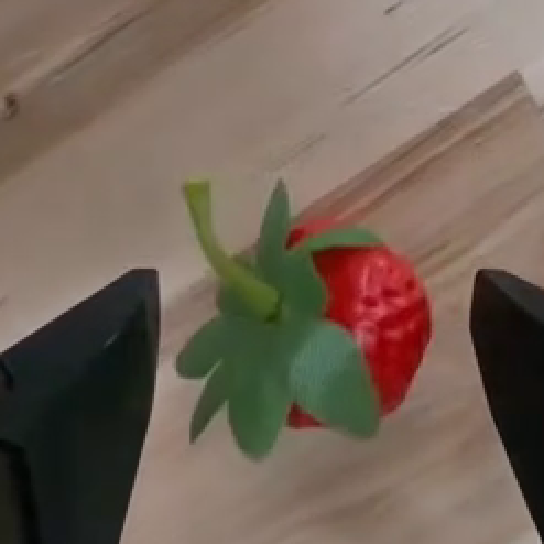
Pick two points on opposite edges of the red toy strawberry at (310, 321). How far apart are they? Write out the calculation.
Physical span ≈ 3.5 cm
Edges: (212, 317), (430, 328)
Span in pixels = √((430 − 212)² + (328 − 317)²) = 218 px
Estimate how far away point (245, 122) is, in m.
0.116
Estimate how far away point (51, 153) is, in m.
0.115
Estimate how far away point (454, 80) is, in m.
0.117
